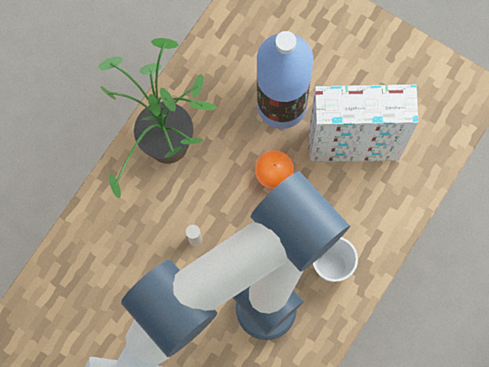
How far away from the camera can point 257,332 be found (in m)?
1.71

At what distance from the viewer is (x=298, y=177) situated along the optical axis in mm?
1168

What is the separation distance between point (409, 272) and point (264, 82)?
1.17m

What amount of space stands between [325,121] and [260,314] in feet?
1.02

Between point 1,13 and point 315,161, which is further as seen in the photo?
point 1,13

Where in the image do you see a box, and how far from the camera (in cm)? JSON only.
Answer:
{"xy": [362, 122], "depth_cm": 159.0}

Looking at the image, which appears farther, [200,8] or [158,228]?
[200,8]

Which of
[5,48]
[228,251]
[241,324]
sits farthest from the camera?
[5,48]

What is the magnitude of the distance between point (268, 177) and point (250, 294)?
0.920 feet

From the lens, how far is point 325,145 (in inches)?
67.38

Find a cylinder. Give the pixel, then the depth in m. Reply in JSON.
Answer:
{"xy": [194, 235], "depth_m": 1.710}

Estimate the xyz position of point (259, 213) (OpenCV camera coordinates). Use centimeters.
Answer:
(1.7, 3.4, 116.4)

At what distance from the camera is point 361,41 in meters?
1.86

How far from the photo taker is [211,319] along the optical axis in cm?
122.4

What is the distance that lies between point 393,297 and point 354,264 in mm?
994

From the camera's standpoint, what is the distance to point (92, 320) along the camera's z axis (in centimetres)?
175.7

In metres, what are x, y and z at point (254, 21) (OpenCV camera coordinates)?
(0.019, -0.293, 1.877)

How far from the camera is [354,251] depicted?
5.552 feet

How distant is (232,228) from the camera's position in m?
1.79
